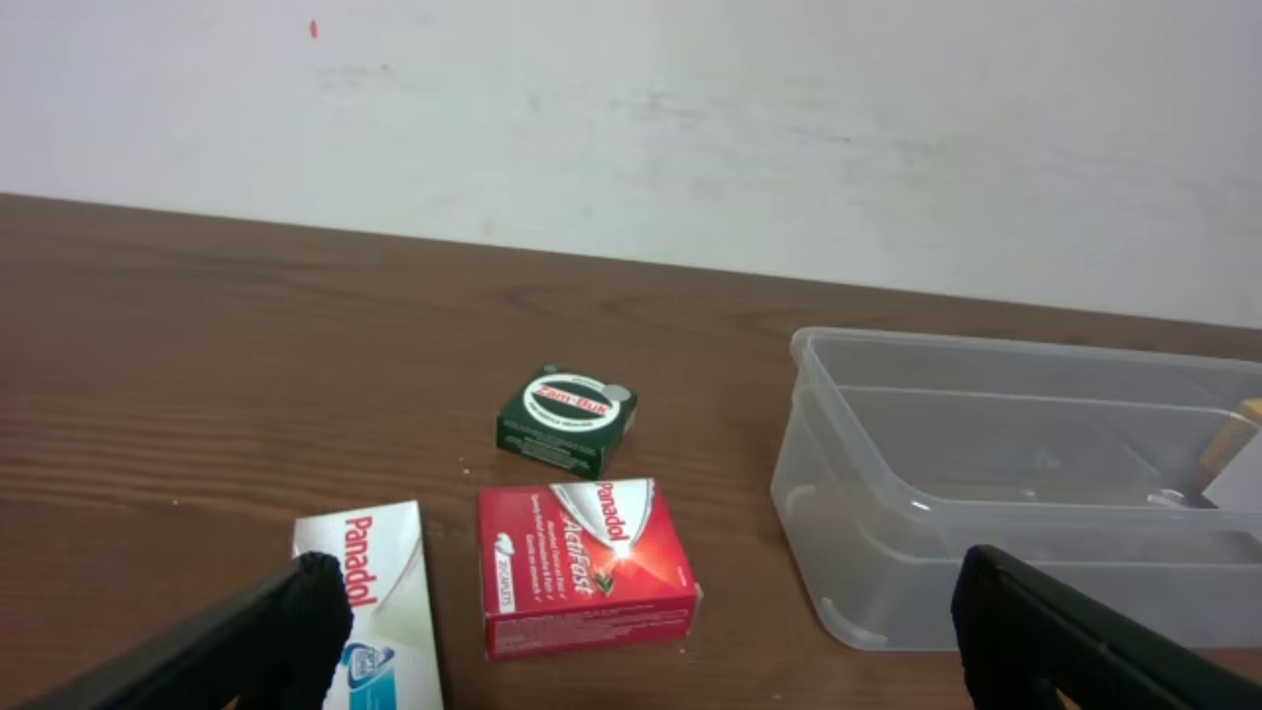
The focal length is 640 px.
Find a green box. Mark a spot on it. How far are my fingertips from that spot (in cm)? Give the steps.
Where the fingertips would meet: pixel (630, 584), depth ≈ 9.5 cm
Green box: pixel (562, 423), depth ≈ 35.7 cm
Forward = object depth − fingertip depth = 35.7 − 9.5 = 26.2 cm
Right of the fingertips ≈ -4.0 cm
Down from the fingertips ≈ 0.3 cm
Distance = √(forward² + right² + down²) = √(26.2² + (-4.0)² + 0.3²) = 26.5 cm
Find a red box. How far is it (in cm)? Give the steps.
Position in the image: (588, 584)
Edge pixels: (481, 575), (685, 558)
Size in the image = √((685 − 481)² + (575 − 558)²) = 205 px
Physical size ≈ 8.6 cm
Depth = focal length × physical size ÷ size in the image = 640 × 8.6 ÷ 205 = 26.8 cm
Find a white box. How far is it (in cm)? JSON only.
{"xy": [387, 669], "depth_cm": 22.1}
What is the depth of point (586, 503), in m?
0.298
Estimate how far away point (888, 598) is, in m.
0.273
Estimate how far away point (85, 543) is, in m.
0.276
